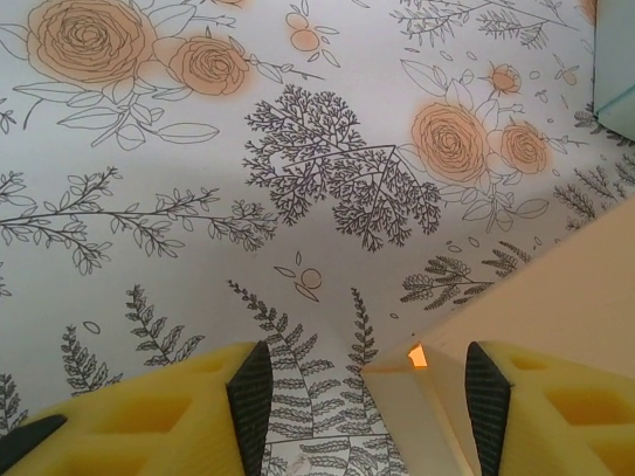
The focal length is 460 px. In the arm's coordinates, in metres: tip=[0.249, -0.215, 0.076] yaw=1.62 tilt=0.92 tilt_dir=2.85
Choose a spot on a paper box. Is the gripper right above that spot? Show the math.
Paper box: at (630, 299)
Going straight down, the gripper lands at: (293, 372)
Offset right in the image ≈ 0.083 m
Offset up in the image ≈ 0.017 m
Image right, in the arm's axes = (cos(yaw), sin(yaw)) = (cos(1.62), sin(1.62)) = (-0.049, 0.999)
Image up, in the arm's axes = (-sin(yaw), cos(yaw)) = (-0.999, -0.049)
Move = offset right × image right + offset up × image up = 0.083 × (-0.049, 0.999) + 0.017 × (-0.999, -0.049) = (-0.021, 0.082) m
New position = tip + move = (0.249, -0.215) + (-0.021, 0.082) = (0.228, -0.133) m
Length of the move = √((-0.021)² + 0.082²) = 0.085 m
Lined up (within 0.02 m)? 0.085 ≥ 0.02, so no
